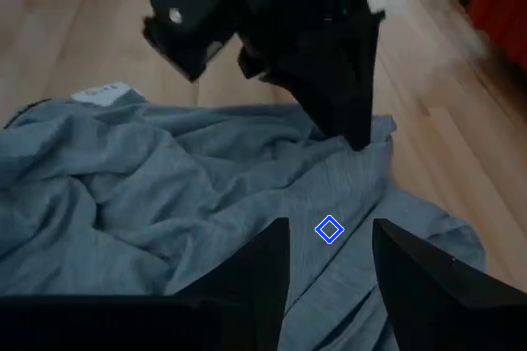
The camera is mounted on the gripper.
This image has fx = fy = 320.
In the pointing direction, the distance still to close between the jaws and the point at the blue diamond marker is 8.0 cm.
